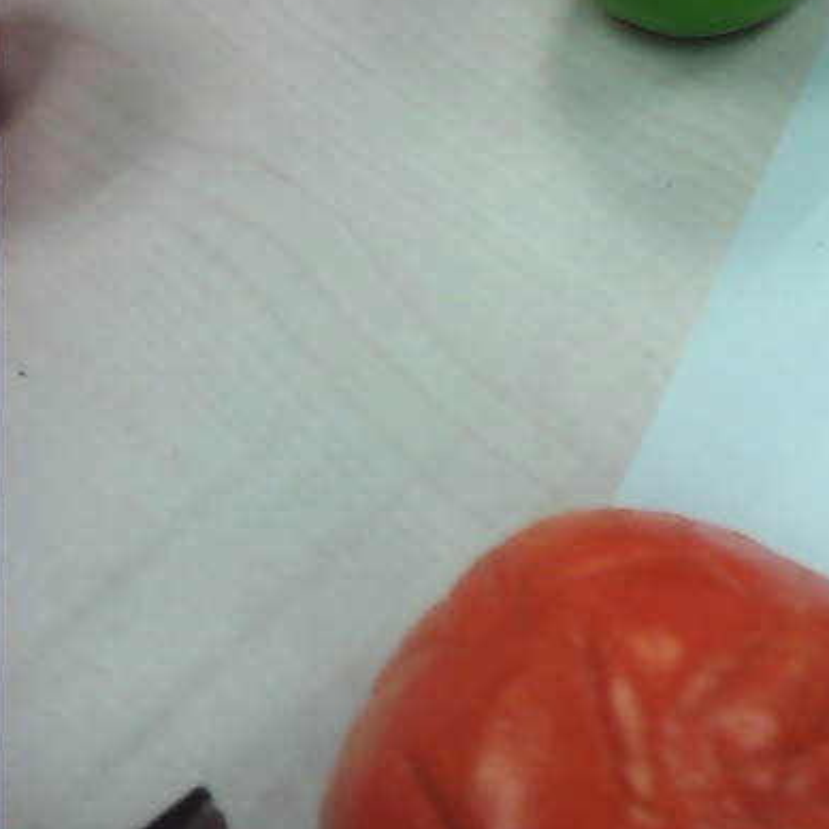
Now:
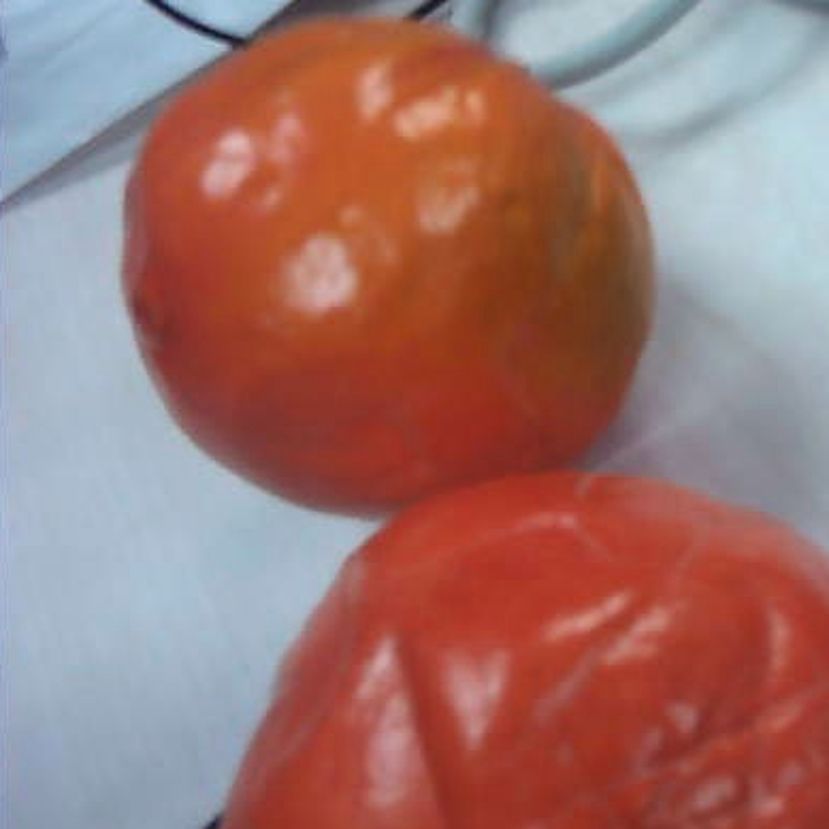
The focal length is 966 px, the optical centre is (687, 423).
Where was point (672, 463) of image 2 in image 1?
[50, 127]
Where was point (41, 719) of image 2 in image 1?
out of view
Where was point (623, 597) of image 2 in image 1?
moved
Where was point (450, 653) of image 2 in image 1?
moved
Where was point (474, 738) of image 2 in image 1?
moved
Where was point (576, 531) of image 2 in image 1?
moved
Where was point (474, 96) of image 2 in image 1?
out of view
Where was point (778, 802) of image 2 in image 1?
moved
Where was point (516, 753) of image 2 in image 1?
moved
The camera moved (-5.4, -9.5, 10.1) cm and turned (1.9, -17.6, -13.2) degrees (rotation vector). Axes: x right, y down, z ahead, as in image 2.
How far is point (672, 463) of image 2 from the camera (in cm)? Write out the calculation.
Match in image 1: (50, 127)
Lens distortion: small
Corrected for the turn = (50, 127) rotated by (-1.9, 17.6, 13.2) degrees = (481, 108)
Parallax in y = 108 - 463 = -355 px
Pixels from centre = 108 - 423 = -315 px
Depth = (focal length · move down - pixels from centre · move ahead) / parallax = (966 · (-9.5) - (-315) · 10.1) / (-355) = (-9177 - (-3181.5)) / (-355) = -5995.5 / (-355) = 16.9 cm
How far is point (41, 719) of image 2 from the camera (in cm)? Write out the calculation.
Match in image 1: out of view, so can't triangulate
Depth by eye ≈ 17.2 cm
